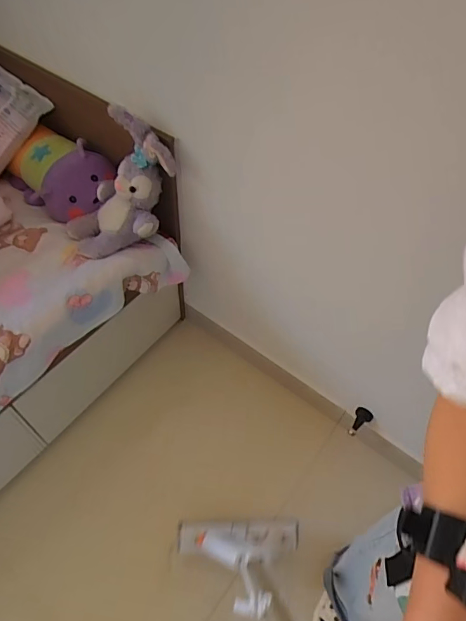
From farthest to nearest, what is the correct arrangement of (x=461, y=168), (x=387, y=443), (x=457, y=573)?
(x=387, y=443), (x=461, y=168), (x=457, y=573)

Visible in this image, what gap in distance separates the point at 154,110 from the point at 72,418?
0.960m

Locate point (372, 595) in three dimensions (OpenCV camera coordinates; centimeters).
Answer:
(20.7, 42.2, 64.1)

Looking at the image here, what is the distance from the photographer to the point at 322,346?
0.988 m

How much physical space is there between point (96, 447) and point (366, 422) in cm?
86.2

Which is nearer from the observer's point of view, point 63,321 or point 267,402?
point 63,321

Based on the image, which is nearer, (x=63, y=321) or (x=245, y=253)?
(x=63, y=321)

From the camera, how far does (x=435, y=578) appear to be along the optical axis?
286 mm

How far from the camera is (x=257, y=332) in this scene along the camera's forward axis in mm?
1197

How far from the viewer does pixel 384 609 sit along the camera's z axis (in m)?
0.593

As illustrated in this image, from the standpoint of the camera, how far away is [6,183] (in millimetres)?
1098

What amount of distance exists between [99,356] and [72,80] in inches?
30.80

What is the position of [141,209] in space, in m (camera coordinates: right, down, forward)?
(-0.207, -0.228, 0.980)

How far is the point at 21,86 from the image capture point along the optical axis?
41.67 inches

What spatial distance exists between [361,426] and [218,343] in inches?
18.87

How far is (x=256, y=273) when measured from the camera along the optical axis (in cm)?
110.6

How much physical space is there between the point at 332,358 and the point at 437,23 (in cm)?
81.9

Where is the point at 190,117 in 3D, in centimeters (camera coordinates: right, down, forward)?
(-8.9, -40.0, 89.7)

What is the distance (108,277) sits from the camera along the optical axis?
3.118 feet

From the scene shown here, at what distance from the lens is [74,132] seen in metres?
1.102

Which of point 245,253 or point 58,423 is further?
point 58,423

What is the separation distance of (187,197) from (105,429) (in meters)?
0.830

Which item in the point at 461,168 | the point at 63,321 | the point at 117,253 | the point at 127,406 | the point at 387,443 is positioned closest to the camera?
the point at 461,168
